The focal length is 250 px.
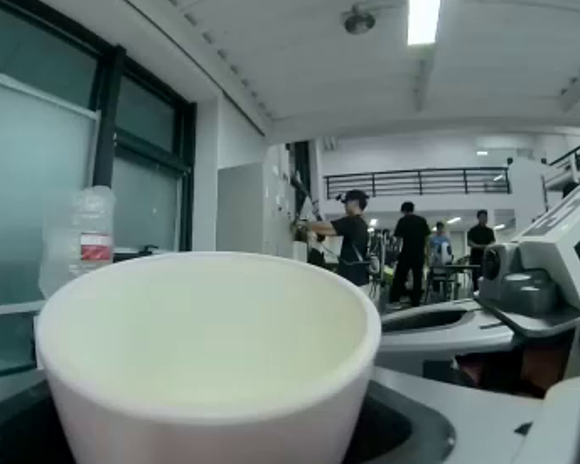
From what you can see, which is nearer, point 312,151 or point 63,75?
point 63,75

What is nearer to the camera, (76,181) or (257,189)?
(76,181)

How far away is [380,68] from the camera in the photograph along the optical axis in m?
2.26

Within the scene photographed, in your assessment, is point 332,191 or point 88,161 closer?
point 88,161

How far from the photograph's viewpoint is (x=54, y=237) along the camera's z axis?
58.7cm

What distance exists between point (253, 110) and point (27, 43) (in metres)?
2.16

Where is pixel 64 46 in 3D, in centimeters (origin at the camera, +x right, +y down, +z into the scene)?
(-129.7, -124.5, 98.5)

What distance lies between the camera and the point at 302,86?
2508mm

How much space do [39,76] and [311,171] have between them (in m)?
6.15

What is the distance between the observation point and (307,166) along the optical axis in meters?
6.71

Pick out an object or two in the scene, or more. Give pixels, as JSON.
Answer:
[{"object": "cup", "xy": [206, 368]}]

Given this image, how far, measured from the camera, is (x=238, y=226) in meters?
1.90

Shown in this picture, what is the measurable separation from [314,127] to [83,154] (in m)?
2.50

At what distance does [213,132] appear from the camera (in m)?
2.04

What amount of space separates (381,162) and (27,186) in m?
7.61

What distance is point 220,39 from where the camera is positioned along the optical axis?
5.752 feet

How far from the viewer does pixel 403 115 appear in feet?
8.95

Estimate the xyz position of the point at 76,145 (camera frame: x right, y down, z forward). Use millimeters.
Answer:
(-1177, -531, 1078)
